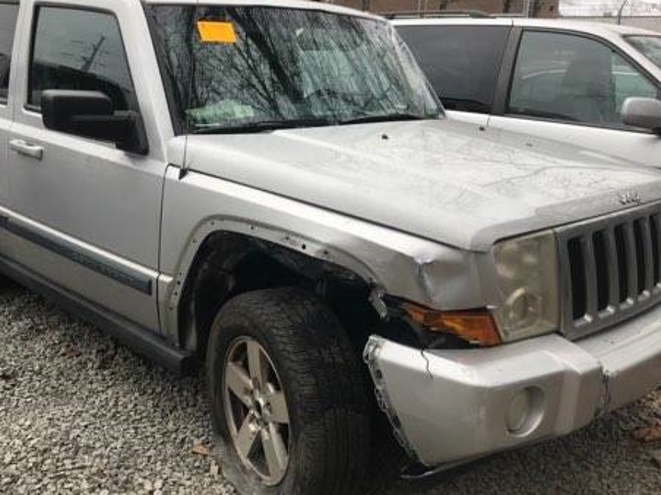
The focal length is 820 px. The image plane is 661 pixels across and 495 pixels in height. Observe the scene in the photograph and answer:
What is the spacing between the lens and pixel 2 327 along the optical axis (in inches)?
182

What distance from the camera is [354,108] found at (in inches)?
145

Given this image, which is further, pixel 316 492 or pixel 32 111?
pixel 32 111

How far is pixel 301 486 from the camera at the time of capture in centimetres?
276

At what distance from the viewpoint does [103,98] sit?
10.3 feet

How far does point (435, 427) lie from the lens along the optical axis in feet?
7.92

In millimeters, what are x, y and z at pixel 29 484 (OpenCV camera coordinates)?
(-1147, 904, 3107)

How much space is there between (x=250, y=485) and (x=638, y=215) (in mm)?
1712

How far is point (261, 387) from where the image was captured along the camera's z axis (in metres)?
2.96

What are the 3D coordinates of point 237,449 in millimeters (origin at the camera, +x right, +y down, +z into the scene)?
(-357, 775, 3147)

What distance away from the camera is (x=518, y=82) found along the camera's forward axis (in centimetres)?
547

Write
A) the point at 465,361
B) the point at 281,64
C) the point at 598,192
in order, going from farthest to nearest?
the point at 281,64 → the point at 598,192 → the point at 465,361

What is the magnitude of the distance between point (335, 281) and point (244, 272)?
50 centimetres

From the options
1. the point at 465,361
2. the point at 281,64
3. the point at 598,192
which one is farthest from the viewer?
the point at 281,64

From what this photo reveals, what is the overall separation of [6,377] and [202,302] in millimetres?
1397

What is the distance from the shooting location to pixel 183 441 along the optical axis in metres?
3.48

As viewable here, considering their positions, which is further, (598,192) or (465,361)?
(598,192)

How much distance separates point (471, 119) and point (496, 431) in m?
3.49

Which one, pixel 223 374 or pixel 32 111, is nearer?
pixel 223 374

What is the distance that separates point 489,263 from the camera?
2.41 m

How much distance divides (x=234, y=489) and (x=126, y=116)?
4.98 feet

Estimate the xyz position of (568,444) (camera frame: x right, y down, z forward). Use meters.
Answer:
(1.02, 0.85, 3.58)

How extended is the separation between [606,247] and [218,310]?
4.78 feet
